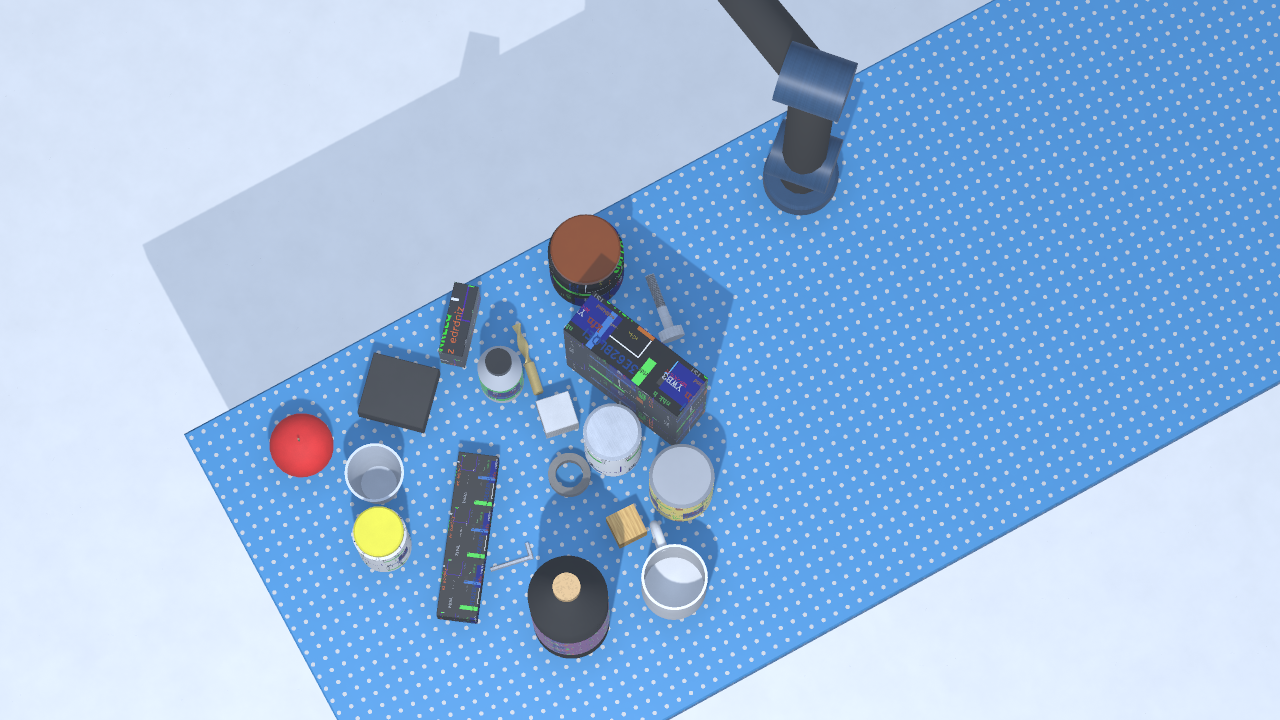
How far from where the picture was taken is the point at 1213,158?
4.696m

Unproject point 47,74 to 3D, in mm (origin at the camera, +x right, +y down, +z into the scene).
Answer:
(-806, -388, 5447)

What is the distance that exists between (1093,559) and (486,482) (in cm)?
108.0

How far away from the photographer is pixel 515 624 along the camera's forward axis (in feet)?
15.080

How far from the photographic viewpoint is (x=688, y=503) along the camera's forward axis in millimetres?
4510

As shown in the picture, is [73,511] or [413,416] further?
[73,511]

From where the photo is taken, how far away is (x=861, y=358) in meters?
4.652

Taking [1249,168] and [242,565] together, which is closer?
[1249,168]

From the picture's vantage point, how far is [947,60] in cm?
471.7

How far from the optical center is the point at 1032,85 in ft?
15.458

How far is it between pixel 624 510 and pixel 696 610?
5.60 inches

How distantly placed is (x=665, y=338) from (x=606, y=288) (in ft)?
0.327

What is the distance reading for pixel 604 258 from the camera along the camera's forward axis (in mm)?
4541

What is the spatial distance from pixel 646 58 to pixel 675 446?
105.8 cm

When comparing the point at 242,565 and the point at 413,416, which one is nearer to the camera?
the point at 413,416

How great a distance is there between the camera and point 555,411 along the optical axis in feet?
15.096

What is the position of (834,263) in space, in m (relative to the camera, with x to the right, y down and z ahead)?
(0.227, -0.113, 4.673)
